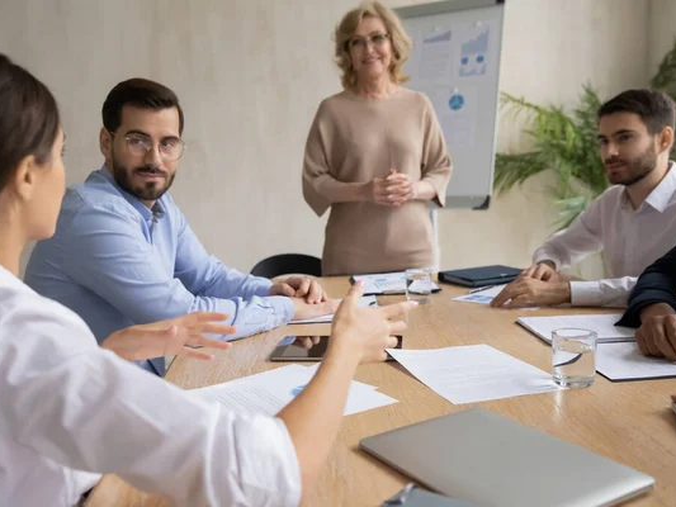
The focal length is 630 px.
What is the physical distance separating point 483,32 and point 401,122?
1.24 meters

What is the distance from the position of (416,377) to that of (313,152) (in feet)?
5.61

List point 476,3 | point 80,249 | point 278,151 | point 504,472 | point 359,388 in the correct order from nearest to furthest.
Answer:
point 504,472
point 359,388
point 80,249
point 476,3
point 278,151

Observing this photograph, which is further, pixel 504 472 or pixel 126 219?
pixel 126 219

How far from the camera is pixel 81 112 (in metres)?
4.31

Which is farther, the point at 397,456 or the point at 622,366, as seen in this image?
the point at 622,366

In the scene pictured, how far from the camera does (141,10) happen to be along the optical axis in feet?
13.9

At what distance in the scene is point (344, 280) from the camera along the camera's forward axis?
2.46 metres

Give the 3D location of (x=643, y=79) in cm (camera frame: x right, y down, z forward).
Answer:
(209, -119, 427)

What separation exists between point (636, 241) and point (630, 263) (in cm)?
8

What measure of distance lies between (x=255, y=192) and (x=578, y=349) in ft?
11.2

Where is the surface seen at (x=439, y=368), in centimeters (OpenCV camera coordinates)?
(21, 24, 131)

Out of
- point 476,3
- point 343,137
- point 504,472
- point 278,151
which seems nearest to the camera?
point 504,472

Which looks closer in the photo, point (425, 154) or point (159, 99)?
point (159, 99)

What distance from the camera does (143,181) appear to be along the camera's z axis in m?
1.80

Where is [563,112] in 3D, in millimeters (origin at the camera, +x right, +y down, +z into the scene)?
(1549, -970, 4297)

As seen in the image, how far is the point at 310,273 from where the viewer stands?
121 inches

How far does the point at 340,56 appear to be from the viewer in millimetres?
2901

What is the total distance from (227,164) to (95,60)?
1101 mm

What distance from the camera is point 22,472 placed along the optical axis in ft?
2.44

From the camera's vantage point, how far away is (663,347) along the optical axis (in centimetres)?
133

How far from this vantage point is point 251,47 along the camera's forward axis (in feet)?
14.0

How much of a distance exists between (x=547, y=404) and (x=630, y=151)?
60.8 inches
